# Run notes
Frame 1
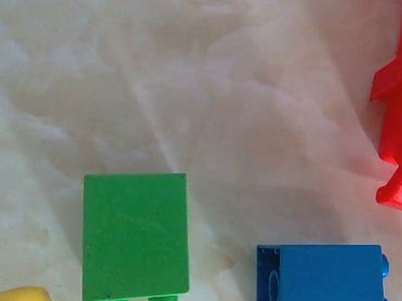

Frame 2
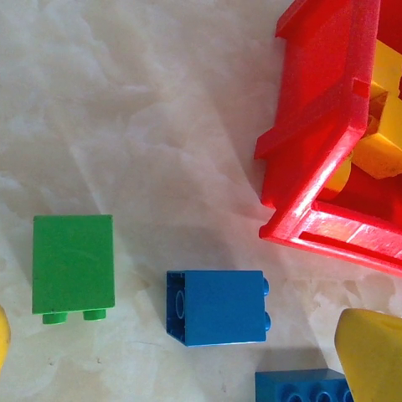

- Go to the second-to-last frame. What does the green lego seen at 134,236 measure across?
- 0.031 meters
